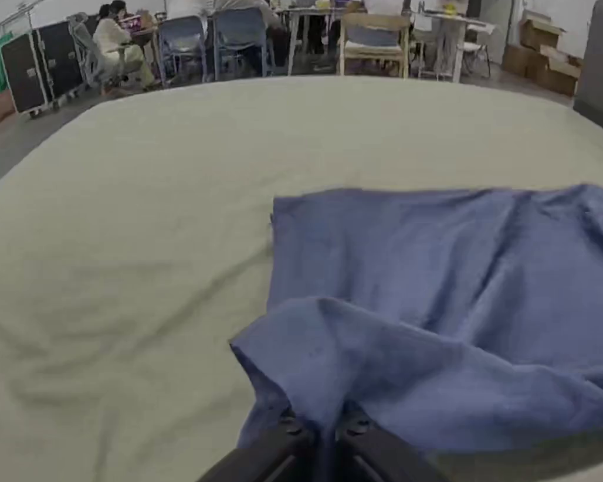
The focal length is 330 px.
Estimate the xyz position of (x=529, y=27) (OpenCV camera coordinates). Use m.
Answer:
(3.757, -3.734, 4.021)

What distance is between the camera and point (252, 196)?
0.49 meters

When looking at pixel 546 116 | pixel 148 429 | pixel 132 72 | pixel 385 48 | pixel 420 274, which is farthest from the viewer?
pixel 132 72

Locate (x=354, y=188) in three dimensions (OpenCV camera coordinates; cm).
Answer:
(7.7, -7.8, 48.2)

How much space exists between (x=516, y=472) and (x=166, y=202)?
1.818 ft

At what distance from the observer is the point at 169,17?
2581 millimetres

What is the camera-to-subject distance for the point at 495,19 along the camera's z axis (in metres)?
4.75

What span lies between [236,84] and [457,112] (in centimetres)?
77.0

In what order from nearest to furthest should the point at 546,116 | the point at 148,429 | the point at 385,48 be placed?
the point at 148,429, the point at 546,116, the point at 385,48

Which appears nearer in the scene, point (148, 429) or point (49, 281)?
point (148, 429)

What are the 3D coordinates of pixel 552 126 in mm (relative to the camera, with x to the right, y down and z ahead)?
(737, -356, 774)

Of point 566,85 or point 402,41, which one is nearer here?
point 402,41

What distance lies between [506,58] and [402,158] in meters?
6.30

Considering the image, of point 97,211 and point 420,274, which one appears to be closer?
point 420,274

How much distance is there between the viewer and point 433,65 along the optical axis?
11.058ft

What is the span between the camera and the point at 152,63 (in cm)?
341.0

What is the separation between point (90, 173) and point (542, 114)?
1.31m

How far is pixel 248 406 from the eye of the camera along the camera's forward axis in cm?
24.9

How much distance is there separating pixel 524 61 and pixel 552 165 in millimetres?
5628

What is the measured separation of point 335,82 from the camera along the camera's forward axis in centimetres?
105.3

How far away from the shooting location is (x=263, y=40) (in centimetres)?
259.8

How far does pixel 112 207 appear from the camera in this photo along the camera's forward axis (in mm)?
508

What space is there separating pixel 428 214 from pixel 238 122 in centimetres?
53.9
